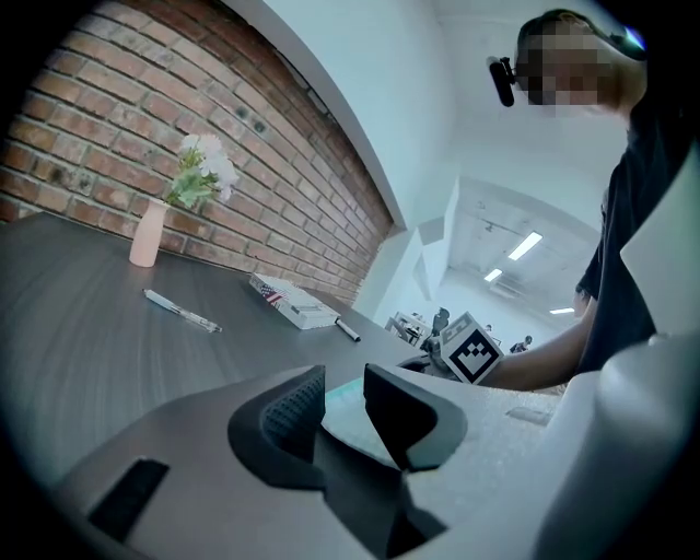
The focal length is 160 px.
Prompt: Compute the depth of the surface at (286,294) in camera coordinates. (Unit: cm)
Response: 43.8 cm

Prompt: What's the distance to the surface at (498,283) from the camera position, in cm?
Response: 376.5 cm

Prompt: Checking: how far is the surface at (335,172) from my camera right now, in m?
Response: 0.659 m

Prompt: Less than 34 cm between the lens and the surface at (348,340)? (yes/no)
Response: no

